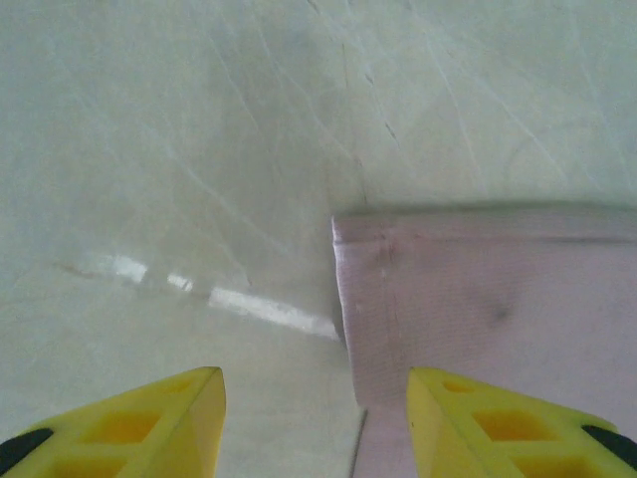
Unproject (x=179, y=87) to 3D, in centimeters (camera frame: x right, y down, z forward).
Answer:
(-3.5, -4.0, 10.1)

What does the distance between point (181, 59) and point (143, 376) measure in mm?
102

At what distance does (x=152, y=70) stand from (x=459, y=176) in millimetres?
91

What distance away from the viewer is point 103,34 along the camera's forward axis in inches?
3.73

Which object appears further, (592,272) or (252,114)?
(592,272)

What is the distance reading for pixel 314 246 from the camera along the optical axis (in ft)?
0.402

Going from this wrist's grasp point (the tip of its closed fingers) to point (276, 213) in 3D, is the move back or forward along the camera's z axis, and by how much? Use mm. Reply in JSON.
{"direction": "forward", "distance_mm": 24}

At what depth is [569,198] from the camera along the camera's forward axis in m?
0.127

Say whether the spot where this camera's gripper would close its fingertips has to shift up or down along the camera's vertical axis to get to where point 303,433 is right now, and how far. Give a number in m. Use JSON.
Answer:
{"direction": "down", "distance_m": 0.040}

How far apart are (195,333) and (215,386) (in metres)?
0.046

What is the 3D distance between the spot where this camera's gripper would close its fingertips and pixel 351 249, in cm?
4.6

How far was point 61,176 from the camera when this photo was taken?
0.106m

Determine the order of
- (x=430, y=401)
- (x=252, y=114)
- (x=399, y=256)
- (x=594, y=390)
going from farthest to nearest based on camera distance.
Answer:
1. (x=594, y=390)
2. (x=399, y=256)
3. (x=252, y=114)
4. (x=430, y=401)

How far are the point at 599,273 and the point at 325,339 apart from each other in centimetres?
10.2

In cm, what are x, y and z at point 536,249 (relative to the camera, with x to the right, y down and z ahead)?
(7.7, 0.3, 13.3)

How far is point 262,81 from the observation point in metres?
0.103

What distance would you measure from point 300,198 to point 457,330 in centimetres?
7.6

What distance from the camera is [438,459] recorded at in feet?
0.239

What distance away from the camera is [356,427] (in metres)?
0.153

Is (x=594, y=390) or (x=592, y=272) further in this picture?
(x=594, y=390)

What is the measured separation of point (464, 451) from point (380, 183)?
0.248 ft

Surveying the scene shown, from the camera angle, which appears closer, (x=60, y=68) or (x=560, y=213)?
(x=60, y=68)

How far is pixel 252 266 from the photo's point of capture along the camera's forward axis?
0.122 m

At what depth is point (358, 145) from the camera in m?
0.112

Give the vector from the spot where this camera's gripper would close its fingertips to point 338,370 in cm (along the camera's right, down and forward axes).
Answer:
(0.9, 1.2, 4.9)

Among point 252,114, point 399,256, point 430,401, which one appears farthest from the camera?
point 399,256

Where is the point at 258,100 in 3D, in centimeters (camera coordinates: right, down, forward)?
(-1.5, -3.8, 10.5)
